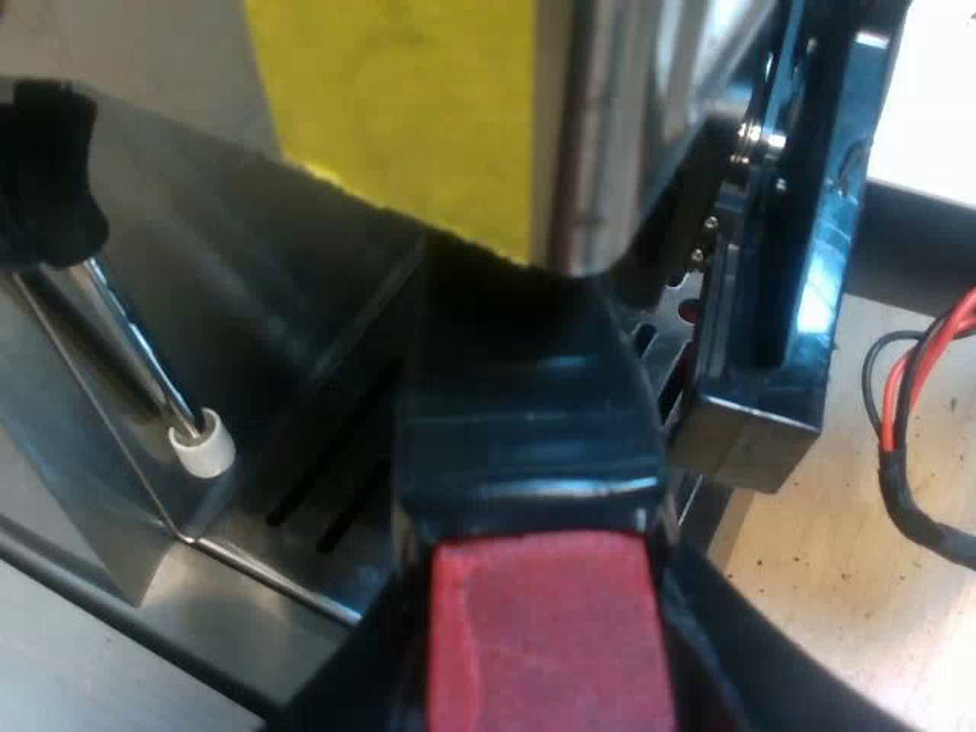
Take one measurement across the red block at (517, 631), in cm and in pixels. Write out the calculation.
True size ≈ 2.0 cm
Edges: (430, 631), (661, 631)
Size in pixels = 661 - 430 = 231 px
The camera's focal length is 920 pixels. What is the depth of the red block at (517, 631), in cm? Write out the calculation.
Depth = focal length * true size / size in pixels = 920 * 2.0 / 231 = 8.0 cm
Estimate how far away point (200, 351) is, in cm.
21.8
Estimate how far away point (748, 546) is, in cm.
31.0
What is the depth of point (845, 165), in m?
0.153
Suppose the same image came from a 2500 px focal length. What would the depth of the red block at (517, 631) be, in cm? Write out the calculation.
Depth = focal length * true size / size in pixels = 2500 * 2.0 / 231 = 21.6 cm
